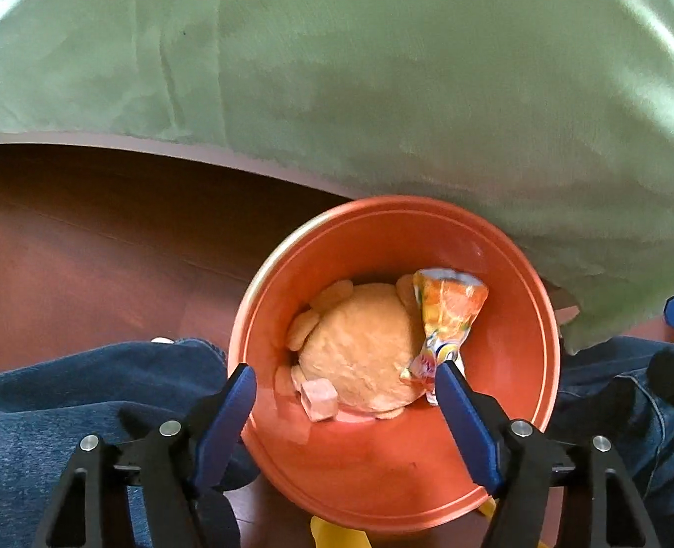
How far from the camera would you say the point at x=516, y=181 is?
Answer:
6 inches.
Distance of the green cloth at x=395, y=93 from the lens?
Answer:
5 inches.
Find the distance between the point at x=243, y=333 and the camera.
Answer:
7 inches.
What's the camera-distance offset of the point at x=407, y=378 beyond the point at x=398, y=101?
Answer:
6 inches.
Camera-to-point at x=356, y=174 range?
Answer:
8 inches.
